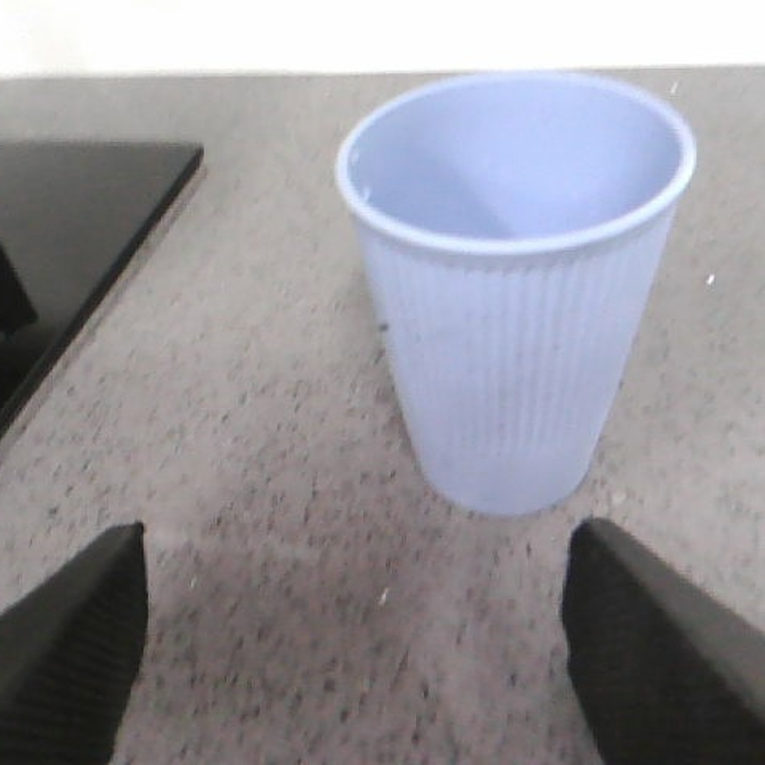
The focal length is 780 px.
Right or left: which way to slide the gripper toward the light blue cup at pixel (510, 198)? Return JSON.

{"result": "right"}

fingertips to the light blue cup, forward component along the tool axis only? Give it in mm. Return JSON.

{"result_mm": 130}

